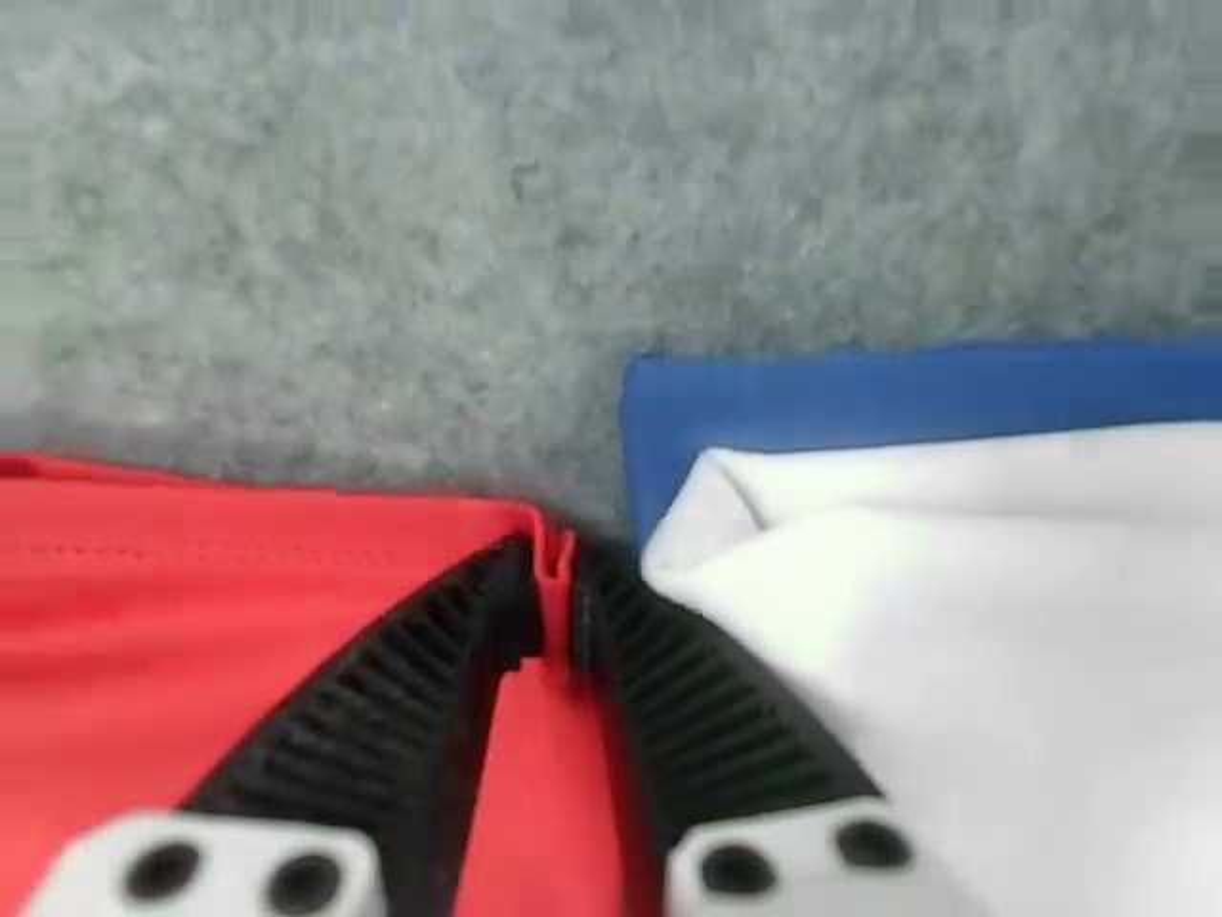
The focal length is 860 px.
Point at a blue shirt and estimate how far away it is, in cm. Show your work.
Pixel: (860, 392)
Endpoints: (622, 456), (1146, 340)
Apparent span = √((1146 − 622)² + (456 − 340)²) = 537 px
True span ≈ 6.2 cm
Depth = focal length × true span ÷ apparent span = 860 × 6.2 ÷ 537 = 9.9 cm
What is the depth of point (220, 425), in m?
0.12
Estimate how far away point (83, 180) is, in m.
0.11
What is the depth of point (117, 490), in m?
0.12
